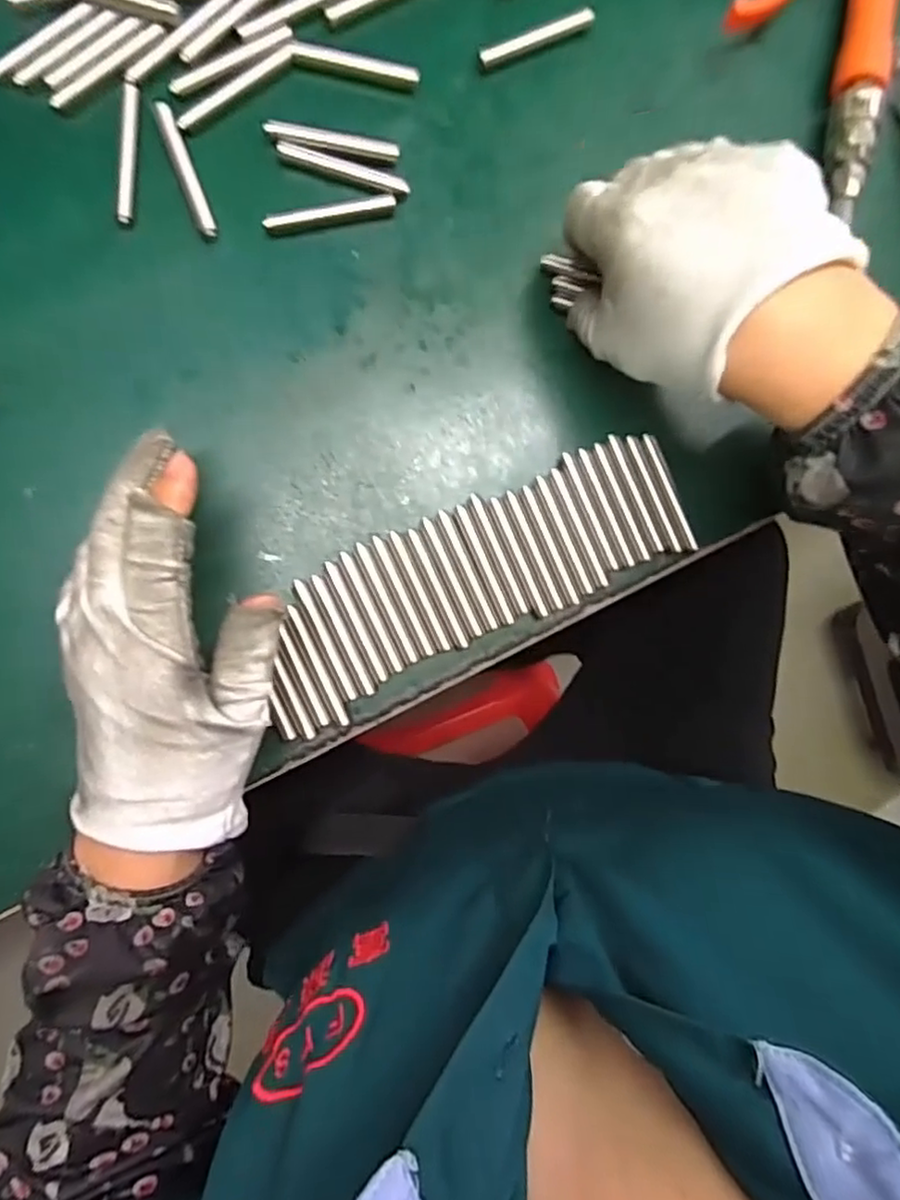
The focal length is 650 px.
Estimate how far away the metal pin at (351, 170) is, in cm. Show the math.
Opposite edges: (276, 150), (409, 192)
Real span ≈ 6.3 cm
Span in pixels = √((409 - 276)² + (192 - 150)²) = 139 px
Distance = focal length · real span / span in pixels = 650 · 6.3 / 139 = 29.5 cm
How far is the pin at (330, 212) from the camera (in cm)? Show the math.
Opposite edges: (263, 229), (397, 203)
Real span ≈ 6.2 cm
Span in pixels = √((397 - 263)² + (229 - 203)²) = 136 px
Distance = focal length · real span / span in pixels = 650 · 6.2 / 136 = 29.6 cm
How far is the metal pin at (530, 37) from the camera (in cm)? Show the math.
Opposite edges: (478, 63), (595, 16)
Real span ≈ 5.8 cm
Span in pixels = √((595 - 478)² + (63 - 16)²) = 126 px
Distance = focal length · real span / span in pixels = 650 · 5.8 / 126 = 29.9 cm
